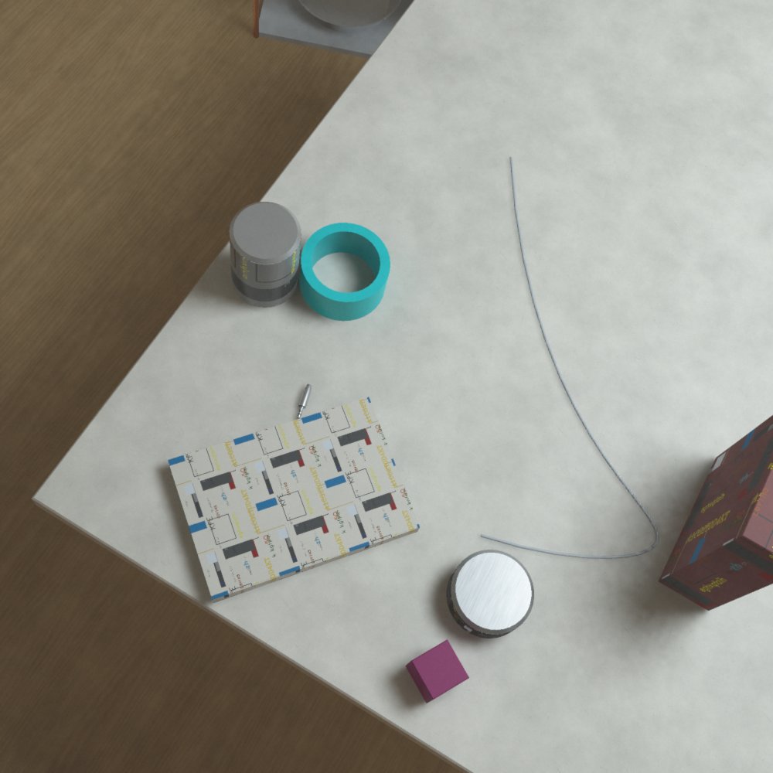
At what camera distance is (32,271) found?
76.26 inches

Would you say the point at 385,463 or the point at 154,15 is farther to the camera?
the point at 154,15

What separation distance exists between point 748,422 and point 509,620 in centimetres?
37.7

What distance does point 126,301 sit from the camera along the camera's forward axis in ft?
6.356

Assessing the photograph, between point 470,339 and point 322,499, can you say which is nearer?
point 322,499

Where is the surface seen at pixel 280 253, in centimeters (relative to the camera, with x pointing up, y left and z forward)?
(13.6, 10.9, 106.9)

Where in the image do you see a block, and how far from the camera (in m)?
[437,671], 1.000 m

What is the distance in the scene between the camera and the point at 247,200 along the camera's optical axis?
204.6 centimetres

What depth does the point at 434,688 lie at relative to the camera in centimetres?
99.4

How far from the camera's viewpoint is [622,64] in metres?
1.352

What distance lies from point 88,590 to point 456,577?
90.7 cm

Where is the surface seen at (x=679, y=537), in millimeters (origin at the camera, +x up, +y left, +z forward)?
(-162, -314, 1119)

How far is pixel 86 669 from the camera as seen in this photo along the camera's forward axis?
1691mm

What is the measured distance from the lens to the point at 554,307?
1.209 m

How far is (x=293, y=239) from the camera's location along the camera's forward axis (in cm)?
107.7

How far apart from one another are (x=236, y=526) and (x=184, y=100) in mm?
1310

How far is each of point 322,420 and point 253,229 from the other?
212 millimetres

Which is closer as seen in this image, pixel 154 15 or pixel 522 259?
pixel 522 259
